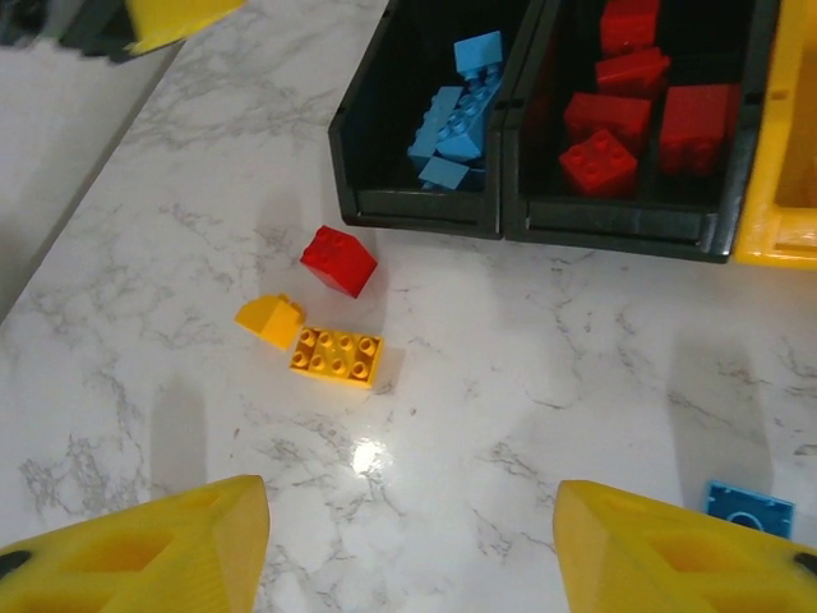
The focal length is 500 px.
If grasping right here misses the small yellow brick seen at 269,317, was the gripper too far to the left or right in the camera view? right
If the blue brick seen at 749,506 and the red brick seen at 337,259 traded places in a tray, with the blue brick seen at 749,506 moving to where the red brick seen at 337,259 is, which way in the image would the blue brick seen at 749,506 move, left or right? left
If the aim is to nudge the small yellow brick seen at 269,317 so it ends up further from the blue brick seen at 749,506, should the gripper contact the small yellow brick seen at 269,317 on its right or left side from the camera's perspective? right
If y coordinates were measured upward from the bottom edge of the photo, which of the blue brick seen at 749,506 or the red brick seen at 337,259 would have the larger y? the red brick
